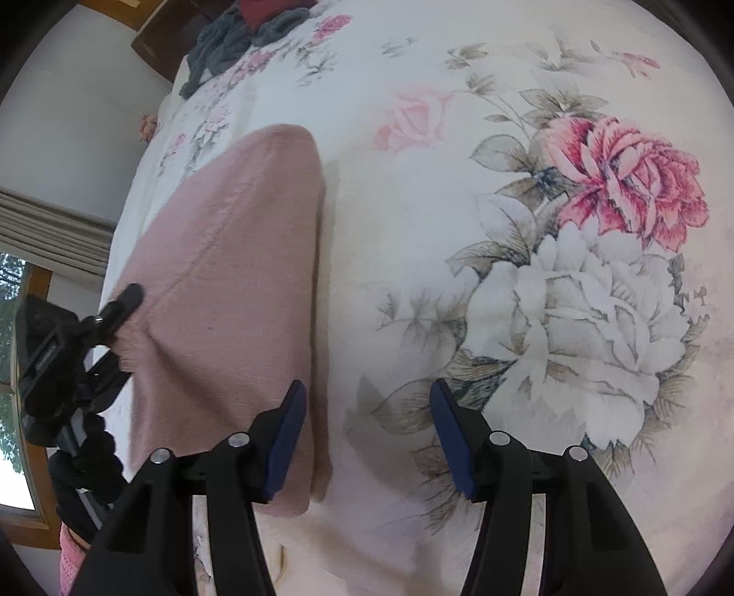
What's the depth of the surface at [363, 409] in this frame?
17.1 centimeters.
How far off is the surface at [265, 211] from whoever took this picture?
17.1 centimeters.
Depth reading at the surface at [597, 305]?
11.1 centimeters.
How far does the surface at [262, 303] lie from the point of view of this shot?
16.4 centimeters.
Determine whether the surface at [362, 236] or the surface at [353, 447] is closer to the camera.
The surface at [353, 447].
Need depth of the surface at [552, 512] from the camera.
5.2 centimeters.
